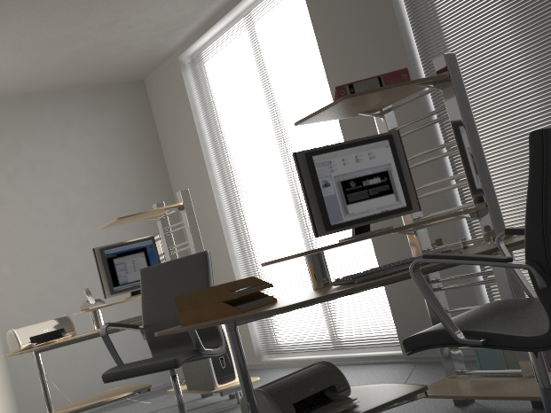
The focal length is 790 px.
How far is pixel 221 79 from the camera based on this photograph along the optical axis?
6.82m

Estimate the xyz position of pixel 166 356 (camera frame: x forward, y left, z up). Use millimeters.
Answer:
(4085, 570, -785)

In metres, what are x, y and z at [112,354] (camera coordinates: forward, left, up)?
(4.36, 0.91, -0.83)

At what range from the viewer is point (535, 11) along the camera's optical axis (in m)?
4.11

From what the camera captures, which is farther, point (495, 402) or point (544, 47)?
point (544, 47)

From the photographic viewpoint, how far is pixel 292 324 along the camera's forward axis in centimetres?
679

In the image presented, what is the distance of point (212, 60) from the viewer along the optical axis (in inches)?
272

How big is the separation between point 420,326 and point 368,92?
2.32 m

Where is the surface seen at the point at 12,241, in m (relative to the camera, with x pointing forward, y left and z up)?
(6.92, 2.34, -0.31)

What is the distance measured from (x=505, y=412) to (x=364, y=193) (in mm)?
1124

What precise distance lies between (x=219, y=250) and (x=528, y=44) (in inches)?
149

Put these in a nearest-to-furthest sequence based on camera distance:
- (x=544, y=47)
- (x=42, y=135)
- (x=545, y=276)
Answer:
(x=545, y=276), (x=544, y=47), (x=42, y=135)

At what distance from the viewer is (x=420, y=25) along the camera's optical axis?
15.7ft

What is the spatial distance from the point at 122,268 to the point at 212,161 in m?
1.81

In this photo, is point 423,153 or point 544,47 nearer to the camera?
point 423,153

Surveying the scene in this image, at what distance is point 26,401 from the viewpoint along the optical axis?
6708mm

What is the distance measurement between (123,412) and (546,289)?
16.0 ft

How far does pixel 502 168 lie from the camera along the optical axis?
4466 millimetres

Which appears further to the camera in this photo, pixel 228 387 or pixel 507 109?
pixel 228 387

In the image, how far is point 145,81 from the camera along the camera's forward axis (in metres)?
7.89

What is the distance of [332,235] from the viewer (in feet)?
19.3

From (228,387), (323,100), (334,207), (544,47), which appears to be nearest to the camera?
(334,207)

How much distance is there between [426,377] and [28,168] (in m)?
4.22
